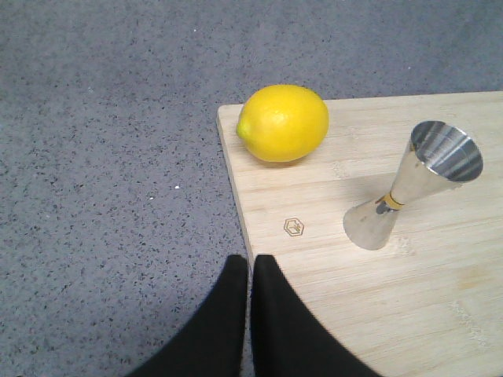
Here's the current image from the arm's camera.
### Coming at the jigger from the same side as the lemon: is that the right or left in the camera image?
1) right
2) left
2

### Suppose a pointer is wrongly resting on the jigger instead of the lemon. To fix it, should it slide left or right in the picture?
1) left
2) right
1

